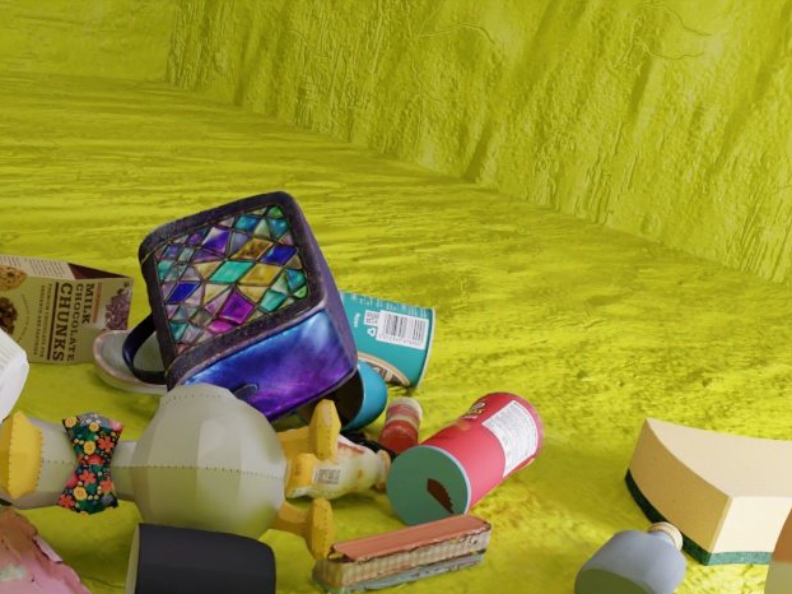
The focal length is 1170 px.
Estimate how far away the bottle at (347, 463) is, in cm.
107.9
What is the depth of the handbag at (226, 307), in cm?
115.9
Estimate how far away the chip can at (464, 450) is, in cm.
114.3
